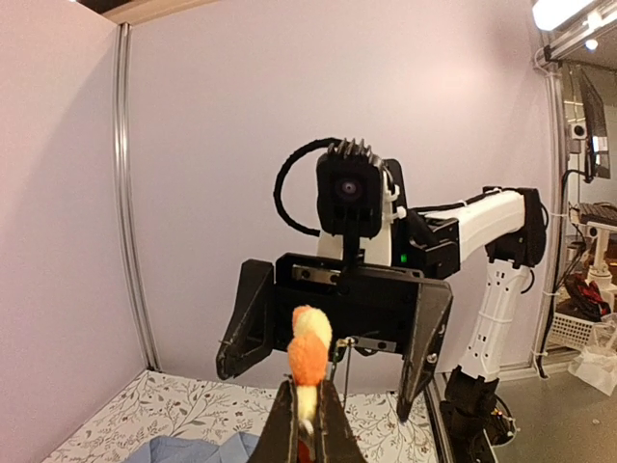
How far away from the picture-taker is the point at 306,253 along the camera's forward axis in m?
0.701

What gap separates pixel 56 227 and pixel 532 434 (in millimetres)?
1021

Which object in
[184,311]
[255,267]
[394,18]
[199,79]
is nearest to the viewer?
[255,267]

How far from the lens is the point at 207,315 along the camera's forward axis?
30.22 inches

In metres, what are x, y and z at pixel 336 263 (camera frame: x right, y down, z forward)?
(0.021, 0.024, 0.212)

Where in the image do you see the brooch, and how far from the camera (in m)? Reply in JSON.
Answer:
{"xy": [310, 352], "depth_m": 0.087}

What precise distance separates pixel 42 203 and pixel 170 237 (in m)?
0.321

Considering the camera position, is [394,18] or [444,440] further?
[394,18]

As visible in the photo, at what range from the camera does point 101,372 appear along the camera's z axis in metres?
0.626

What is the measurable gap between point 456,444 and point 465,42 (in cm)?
79.3

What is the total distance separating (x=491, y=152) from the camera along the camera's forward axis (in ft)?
1.979

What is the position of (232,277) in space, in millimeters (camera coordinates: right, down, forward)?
(-167, 116, 741)

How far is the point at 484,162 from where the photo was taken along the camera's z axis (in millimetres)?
608

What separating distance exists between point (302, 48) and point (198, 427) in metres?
0.819

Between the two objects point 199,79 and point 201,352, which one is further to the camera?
point 201,352

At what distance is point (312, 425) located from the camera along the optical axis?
7.4 centimetres

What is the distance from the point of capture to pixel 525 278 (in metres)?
0.426

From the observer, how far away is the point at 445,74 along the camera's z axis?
0.595 m
